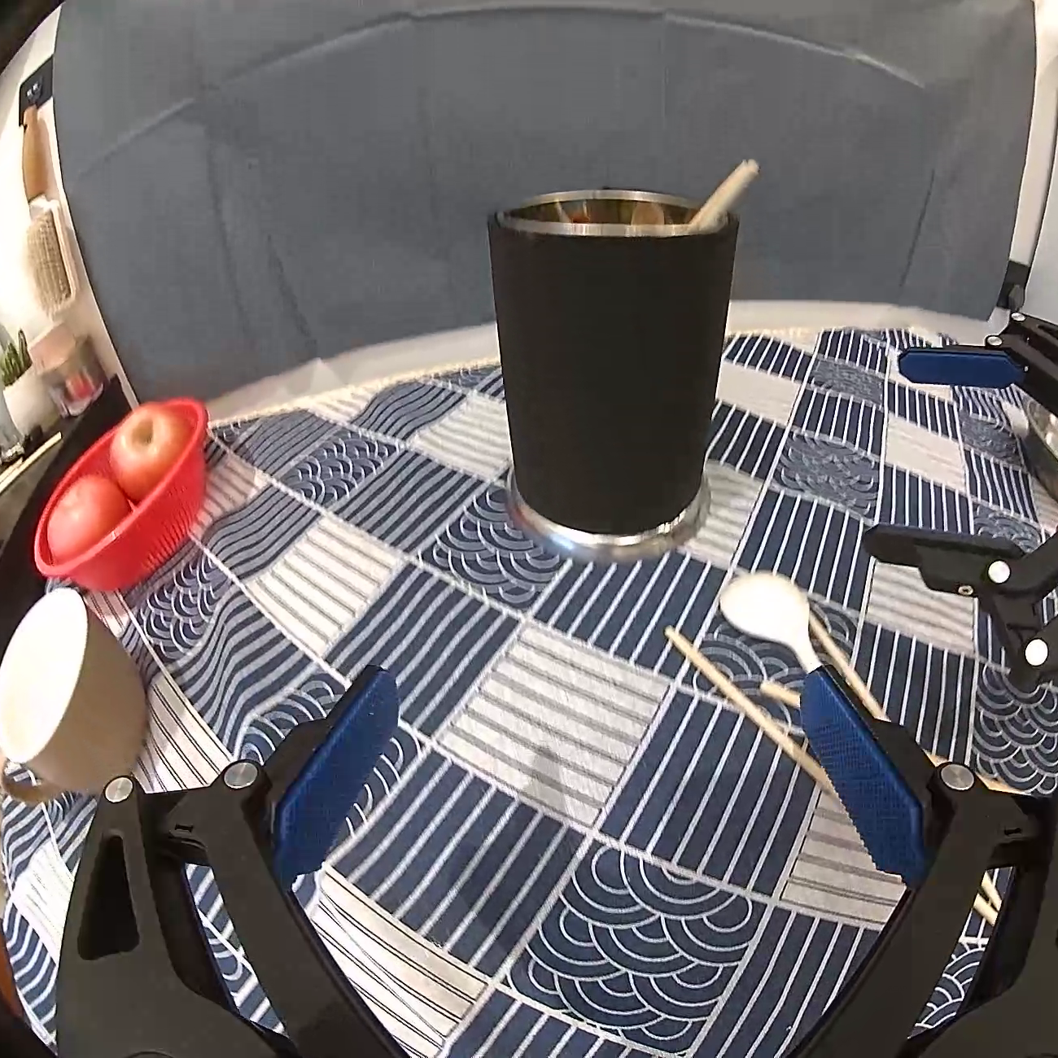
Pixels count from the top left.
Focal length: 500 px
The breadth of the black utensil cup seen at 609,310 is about 9.7 cm.
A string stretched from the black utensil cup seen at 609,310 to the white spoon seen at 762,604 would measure 14.5 cm.
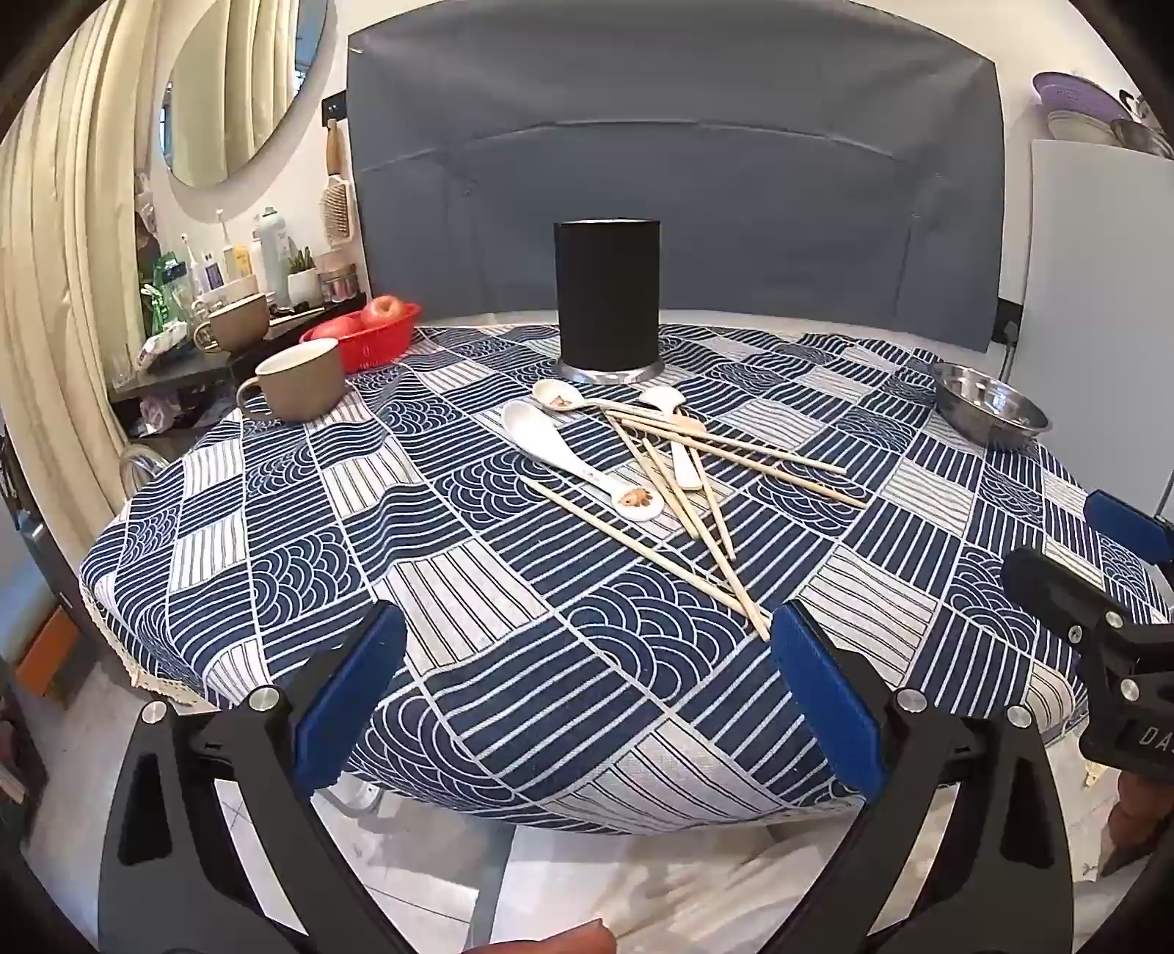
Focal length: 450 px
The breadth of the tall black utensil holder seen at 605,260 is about 10.0 cm.
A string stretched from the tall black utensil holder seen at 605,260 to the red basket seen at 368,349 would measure 32.5 cm.
